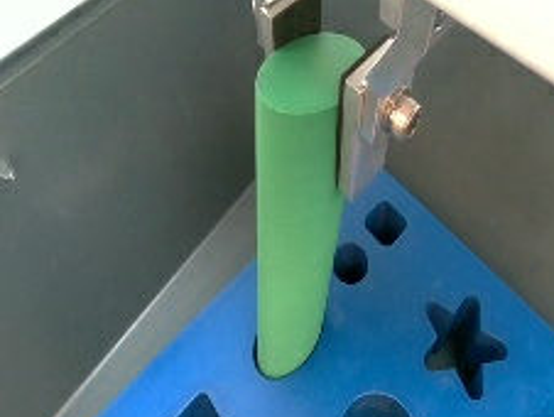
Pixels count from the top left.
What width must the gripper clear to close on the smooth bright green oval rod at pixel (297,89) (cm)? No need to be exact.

3 centimeters

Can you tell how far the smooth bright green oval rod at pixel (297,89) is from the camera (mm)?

117 millimeters

